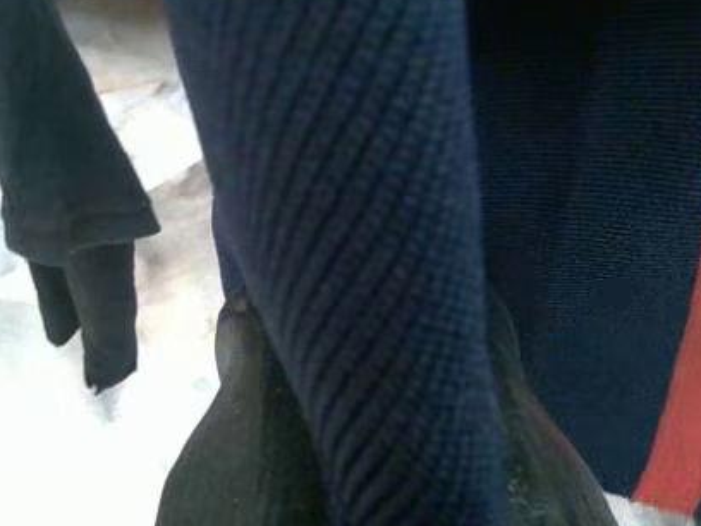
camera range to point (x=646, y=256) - 104 millimetres.
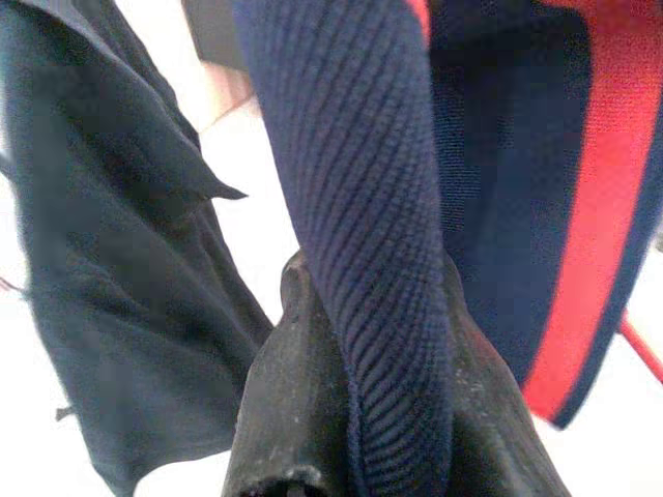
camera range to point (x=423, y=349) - 53 millimetres.
